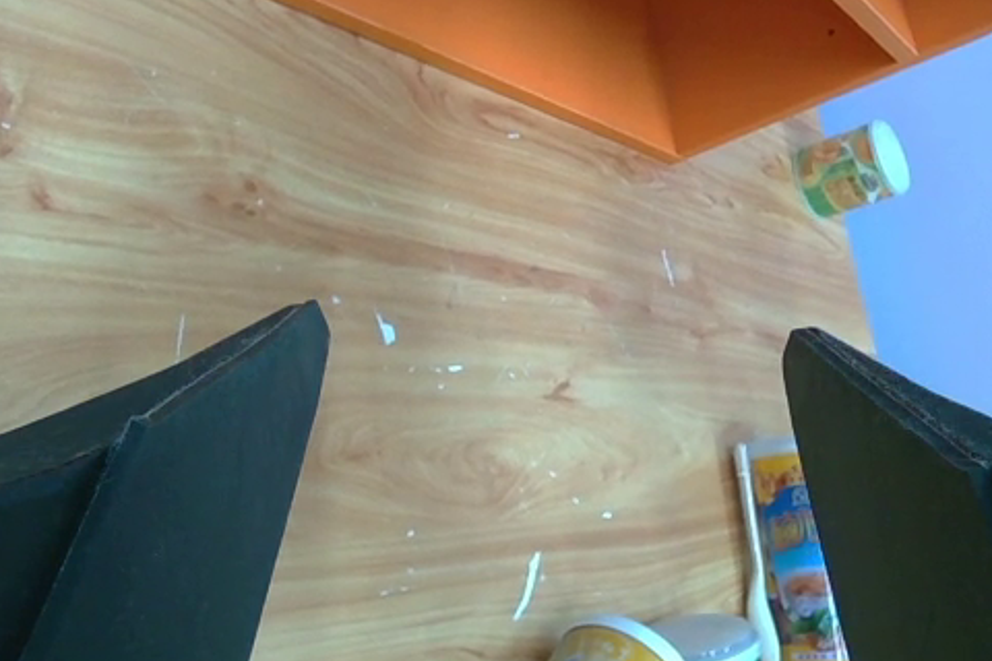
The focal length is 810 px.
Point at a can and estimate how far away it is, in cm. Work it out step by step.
Location: (854, 168)
Endpoints: (801, 189), (904, 151)
Size in the image = √((904 - 801)² + (189 - 151)²) = 110 px
True size ≈ 10.6 cm
Distance = focal length × true size / size in the image = 810 × 10.6 / 110 = 78.1 cm
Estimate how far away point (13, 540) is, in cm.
6.7
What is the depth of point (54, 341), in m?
0.256
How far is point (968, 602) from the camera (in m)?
0.081
